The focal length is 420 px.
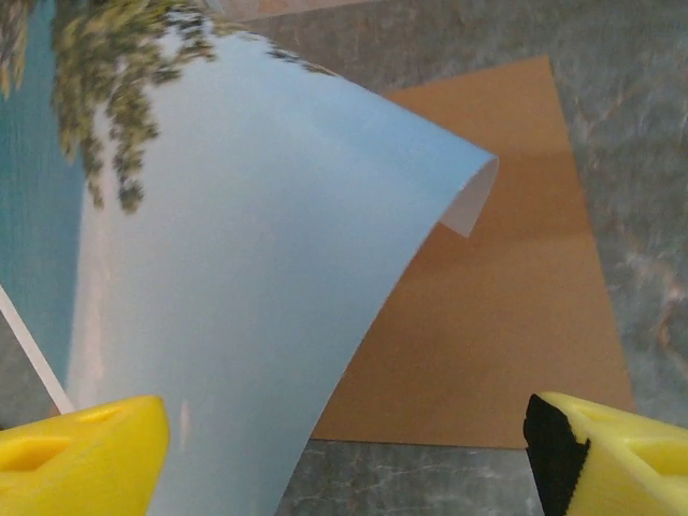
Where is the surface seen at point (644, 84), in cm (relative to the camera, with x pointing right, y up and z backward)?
(21.9, 12.5, -30.0)

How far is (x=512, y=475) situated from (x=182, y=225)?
0.634 feet

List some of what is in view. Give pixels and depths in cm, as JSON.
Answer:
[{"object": "pale blue sheet", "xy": [238, 280], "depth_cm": 13.3}, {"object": "brown board", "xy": [505, 324], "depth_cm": 24.7}]

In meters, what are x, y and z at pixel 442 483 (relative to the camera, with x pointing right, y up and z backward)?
(0.053, -0.116, -0.216)

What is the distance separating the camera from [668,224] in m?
0.24

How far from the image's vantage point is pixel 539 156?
30.0 cm

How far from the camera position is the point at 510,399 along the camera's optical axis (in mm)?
225

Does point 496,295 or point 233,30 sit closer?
point 233,30

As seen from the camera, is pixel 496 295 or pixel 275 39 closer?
pixel 496 295

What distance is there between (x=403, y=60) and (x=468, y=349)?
11.91 inches

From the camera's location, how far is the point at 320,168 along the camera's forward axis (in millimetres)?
124

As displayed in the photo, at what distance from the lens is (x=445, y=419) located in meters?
0.23

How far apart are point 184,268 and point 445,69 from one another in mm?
335

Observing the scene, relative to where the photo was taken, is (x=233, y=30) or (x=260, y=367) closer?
(x=260, y=367)

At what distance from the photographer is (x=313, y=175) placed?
4.89 inches

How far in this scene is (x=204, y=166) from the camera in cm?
14.1

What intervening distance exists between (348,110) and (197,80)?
0.06m

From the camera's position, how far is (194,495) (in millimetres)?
147
